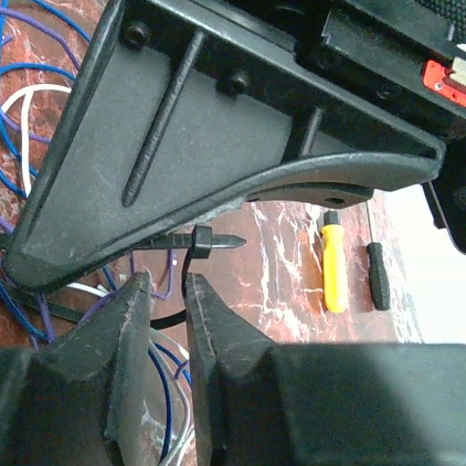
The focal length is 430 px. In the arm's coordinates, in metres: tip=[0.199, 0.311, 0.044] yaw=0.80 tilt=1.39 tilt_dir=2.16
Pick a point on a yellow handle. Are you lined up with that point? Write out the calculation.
Yellow handle: pixel (334, 257)
Where the gripper would land if it went straight down: (88, 297)
Offset right in the image: about 0.233 m
Offset up in the image: about 0.077 m
Image right, in the arm's axes = (cos(yaw), sin(yaw)) = (cos(0.80), sin(0.80)) = (0.697, 0.717)
Image up, in the arm's axes = (-sin(yaw), cos(yaw)) = (-0.717, 0.697)
Move = offset right * image right + offset up * image up = 0.233 * (0.697, 0.717) + 0.077 * (-0.717, 0.697) = (0.107, 0.221) m
Target = tip + move = (0.199, 0.311) + (0.107, 0.221) = (0.306, 0.532) m
Distance to move = sqrt(0.107^2 + 0.221^2) = 0.246 m
Lined up (within 0.02 m)? 0.246 >= 0.02, so no
